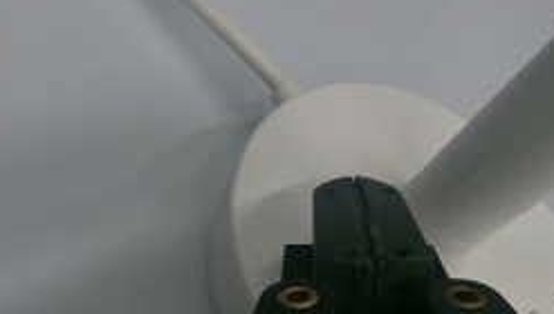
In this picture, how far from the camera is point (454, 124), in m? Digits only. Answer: 0.152
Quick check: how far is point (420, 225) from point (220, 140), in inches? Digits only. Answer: 3.2
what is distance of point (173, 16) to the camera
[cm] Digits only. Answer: 18.5
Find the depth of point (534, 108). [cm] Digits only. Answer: 8.2
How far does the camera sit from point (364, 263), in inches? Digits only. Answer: 2.9
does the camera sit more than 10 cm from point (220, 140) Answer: yes
